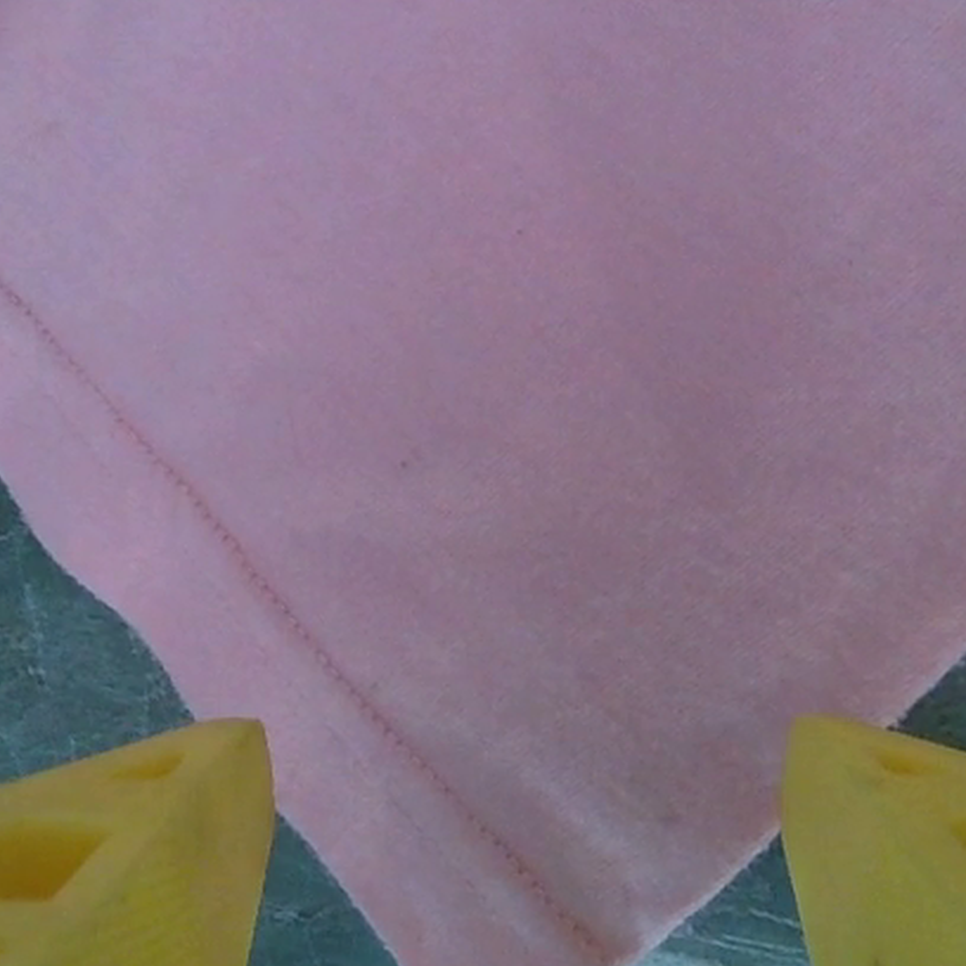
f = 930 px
<question>Which direction along each gripper axis, and how far, to get the fingertips on the pink cloth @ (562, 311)?
A. right by 0.4cm, down by 3.5cm, forward by 3.4cm
B. right by 0.4cm, up by 3.5cm, forward by 3.4cm</question>
<answer>B. right by 0.4cm, up by 3.5cm, forward by 3.4cm</answer>
